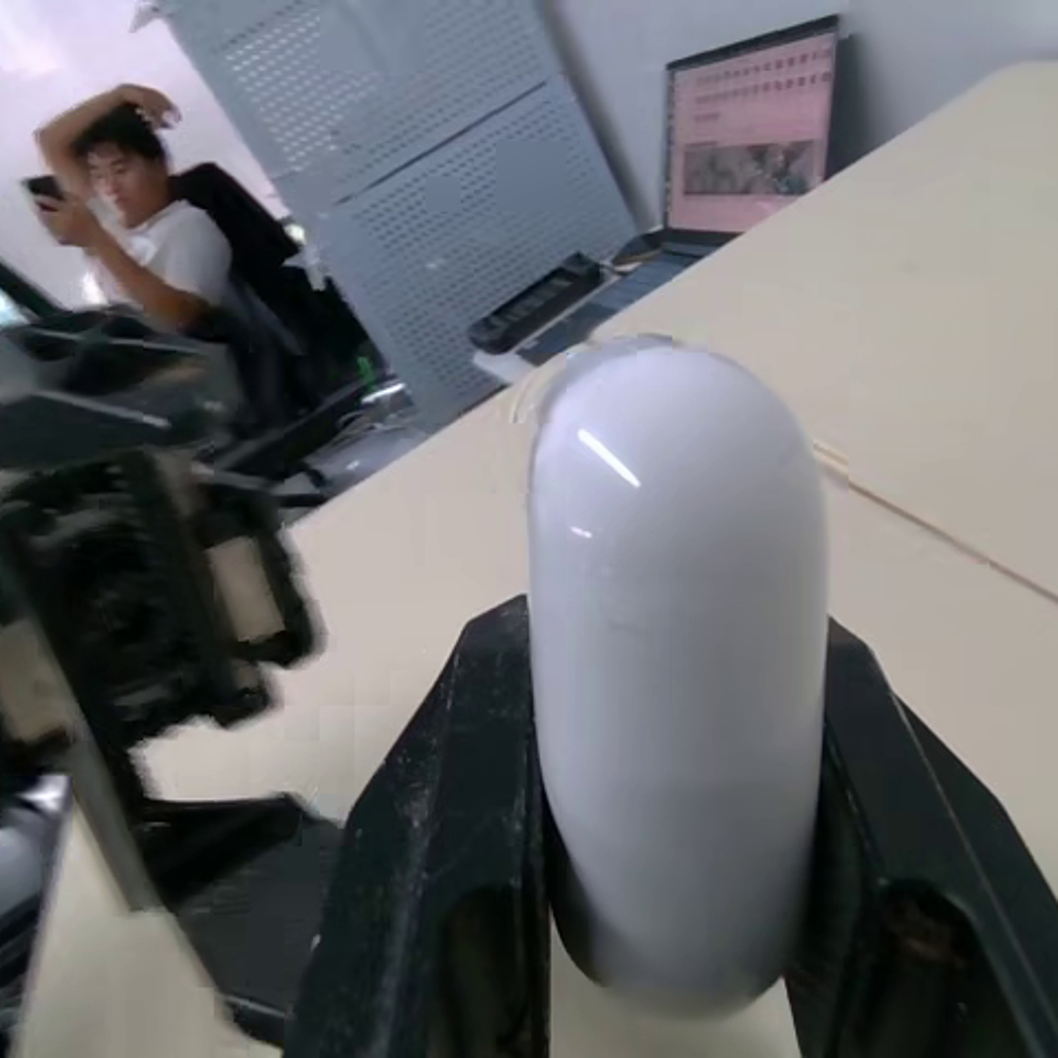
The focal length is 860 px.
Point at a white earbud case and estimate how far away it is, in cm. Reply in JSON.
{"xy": [679, 660], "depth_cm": 5.8}
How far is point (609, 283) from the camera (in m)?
1.086
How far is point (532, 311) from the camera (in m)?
1.104
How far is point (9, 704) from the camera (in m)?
0.139
